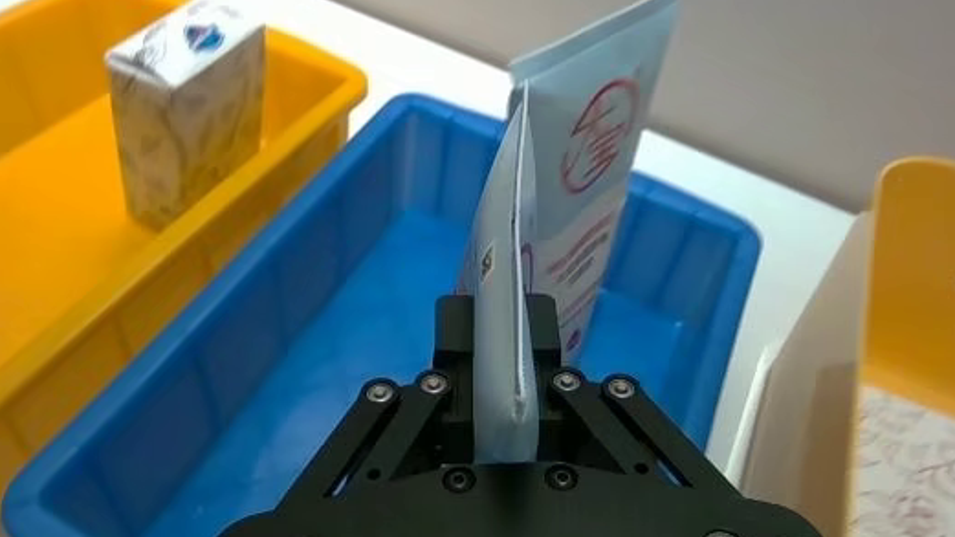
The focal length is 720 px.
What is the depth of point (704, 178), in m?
0.451
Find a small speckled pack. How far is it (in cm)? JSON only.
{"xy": [184, 76], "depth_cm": 26.5}
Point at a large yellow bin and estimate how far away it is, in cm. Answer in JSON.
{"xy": [21, 286], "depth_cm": 31.5}
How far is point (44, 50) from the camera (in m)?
0.365
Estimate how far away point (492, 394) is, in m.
0.145
